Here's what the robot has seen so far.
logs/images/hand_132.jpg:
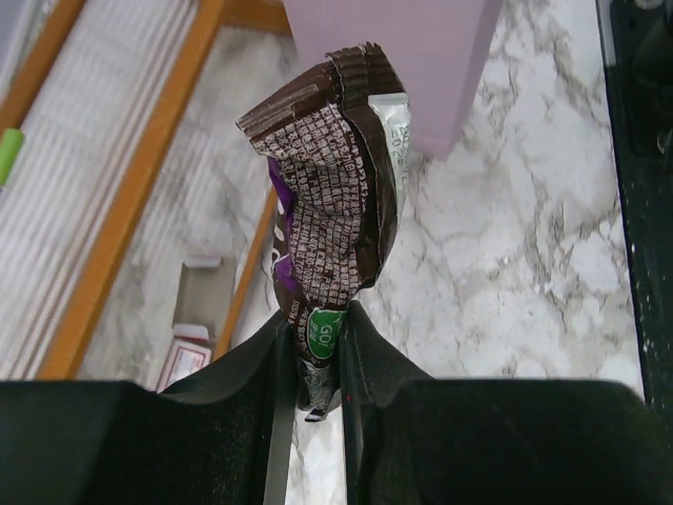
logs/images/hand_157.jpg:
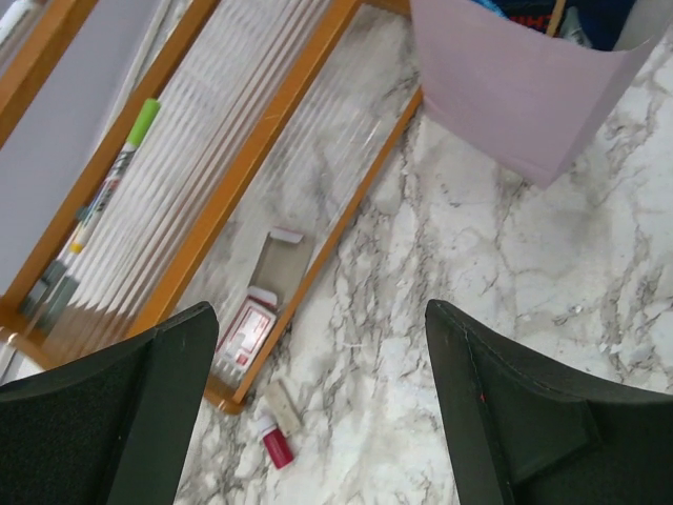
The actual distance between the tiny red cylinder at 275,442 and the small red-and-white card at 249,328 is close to 11 cm.
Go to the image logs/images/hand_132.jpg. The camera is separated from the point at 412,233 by 41 cm.
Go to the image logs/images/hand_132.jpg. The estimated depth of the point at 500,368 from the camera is 37 cm.
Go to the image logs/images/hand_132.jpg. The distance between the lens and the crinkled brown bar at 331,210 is 9 cm.
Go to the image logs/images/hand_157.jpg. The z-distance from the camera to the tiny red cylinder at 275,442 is 40 cm.
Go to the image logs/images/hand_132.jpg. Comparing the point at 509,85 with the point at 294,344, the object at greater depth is the point at 509,85.
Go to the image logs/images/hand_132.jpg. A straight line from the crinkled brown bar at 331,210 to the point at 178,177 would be 41 cm long.
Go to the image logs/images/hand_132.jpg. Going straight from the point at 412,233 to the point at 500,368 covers 15 cm.
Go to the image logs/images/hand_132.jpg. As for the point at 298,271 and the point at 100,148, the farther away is the point at 100,148.
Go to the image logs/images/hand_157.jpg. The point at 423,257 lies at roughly 42 cm from the camera.
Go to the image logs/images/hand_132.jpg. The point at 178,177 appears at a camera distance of 46 cm.
